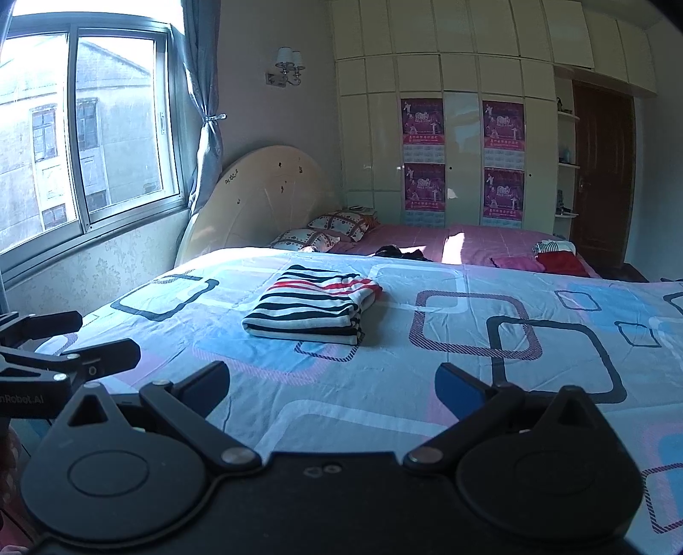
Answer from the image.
[request] Okay, the curved headboard at (x=256, y=201) versus point (x=524, y=206): which one's closer to the camera?
[reply] The curved headboard at (x=256, y=201)
[request] Can you tell how far point (x=570, y=162) is from the camera in feet? No need to be exact.
[reply] About 8 feet
[request] If you measured straight from point (x=357, y=426) to point (x=191, y=196) with a ruler, what would you get in feet? No need to be exact.
[reply] About 5 feet
[request] For the log: distance between point (x=298, y=79) and the curved headboard at (x=256, y=201) in feet? No need to be exact.
[reply] About 3 feet
